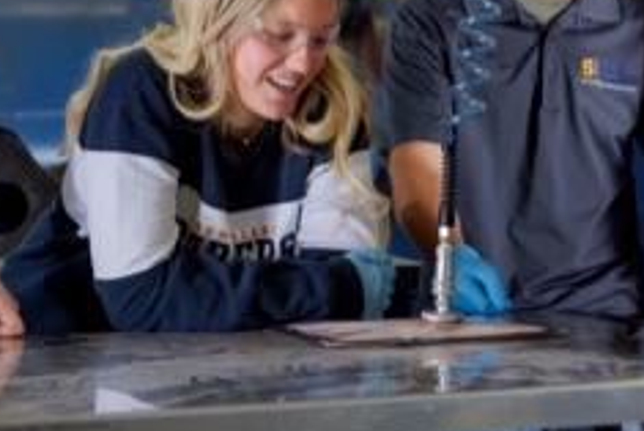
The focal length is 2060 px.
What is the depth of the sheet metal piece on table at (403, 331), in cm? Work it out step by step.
Edges: (286, 331), (551, 331)
Physical size ≈ 30.3 cm
Size in pixels = 551 - 286 = 265 px
Depth = focal length * physical size / size in pixels = 2060 * 30.3 / 265 = 235.5 cm
